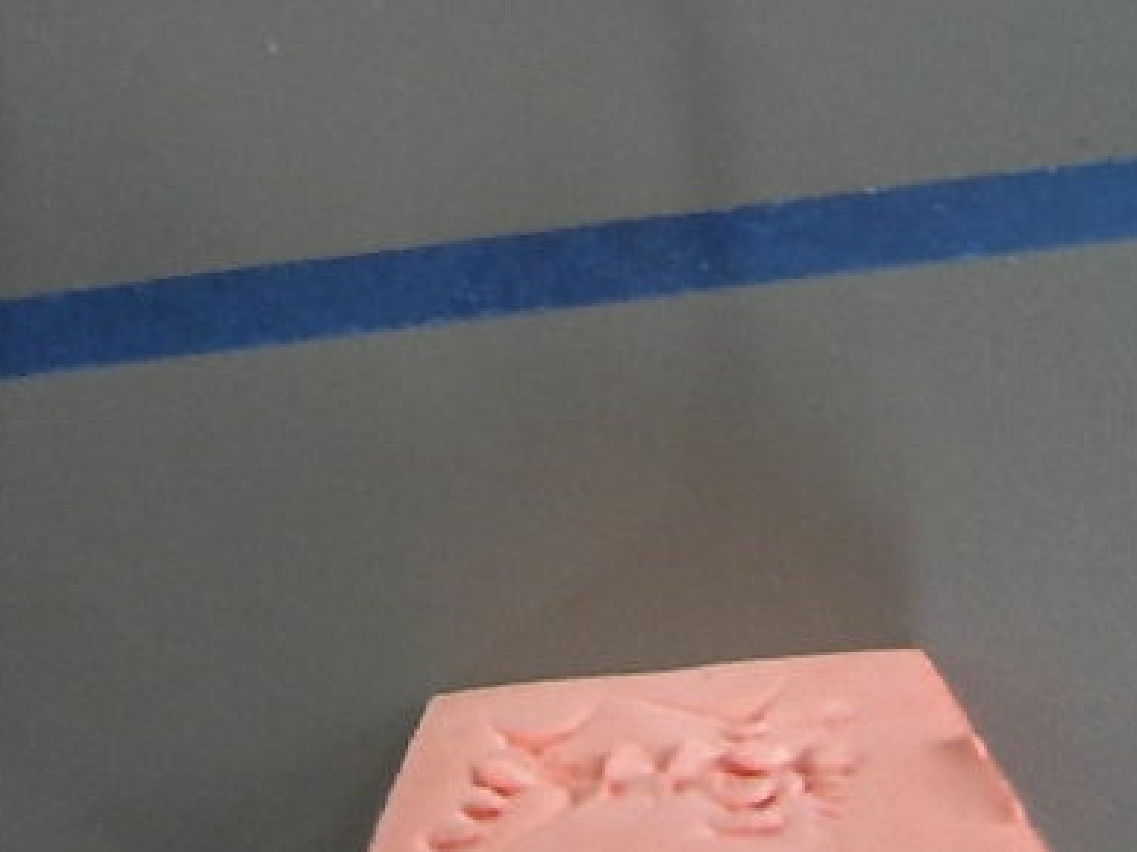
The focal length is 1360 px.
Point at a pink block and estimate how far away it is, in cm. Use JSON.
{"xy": [803, 821], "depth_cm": 12.4}
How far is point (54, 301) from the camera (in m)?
0.166
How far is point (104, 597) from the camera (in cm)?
16.8
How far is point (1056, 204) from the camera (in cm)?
16.6
